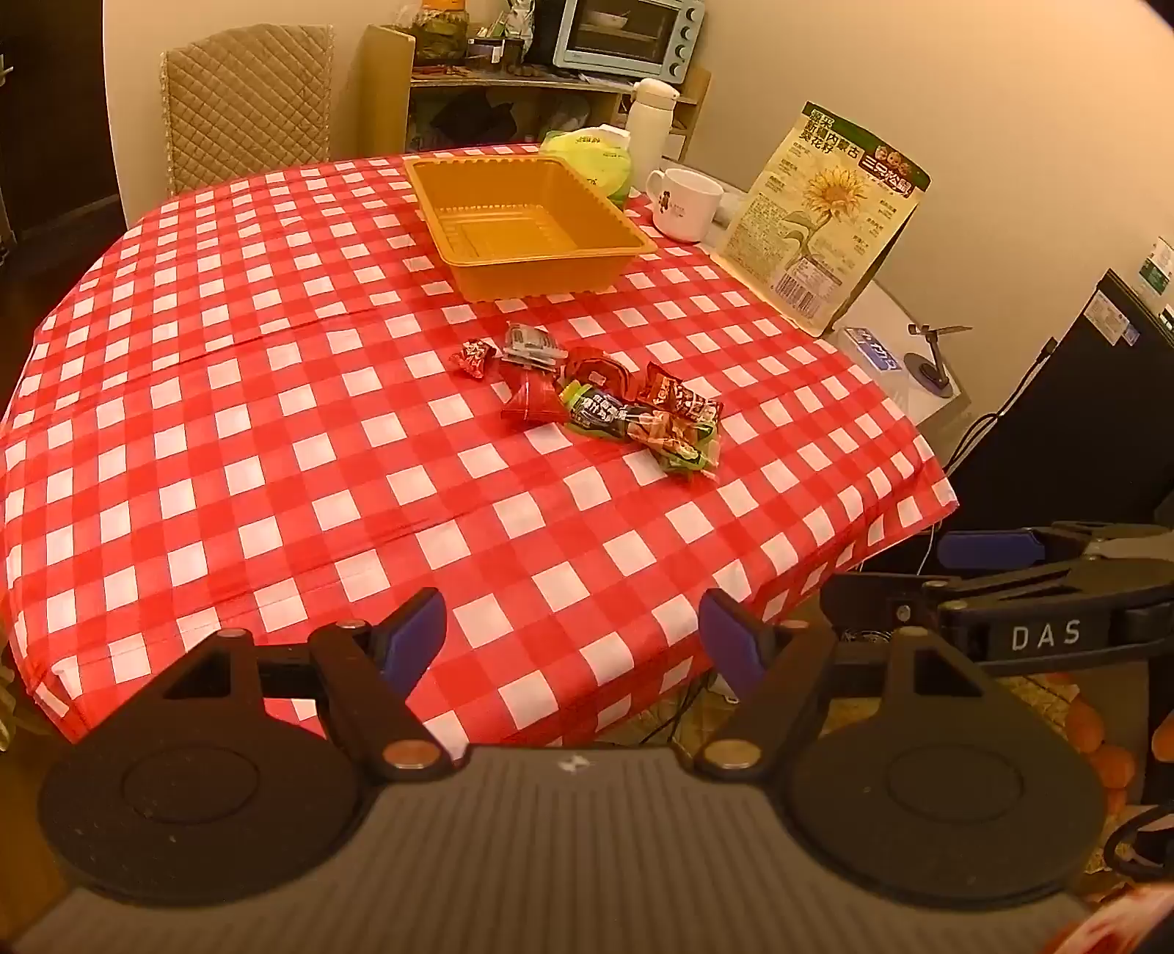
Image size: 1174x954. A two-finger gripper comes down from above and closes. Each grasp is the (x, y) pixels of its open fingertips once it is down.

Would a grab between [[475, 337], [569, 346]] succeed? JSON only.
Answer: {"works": false, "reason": "off_balance"}

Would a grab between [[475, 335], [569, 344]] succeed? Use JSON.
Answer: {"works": false, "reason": "off_balance"}

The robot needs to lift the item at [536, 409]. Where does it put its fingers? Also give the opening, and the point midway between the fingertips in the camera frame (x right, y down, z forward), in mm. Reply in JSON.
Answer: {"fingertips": [[486, 370], [572, 374]], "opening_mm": 70, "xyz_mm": [-35, -74, 437]}

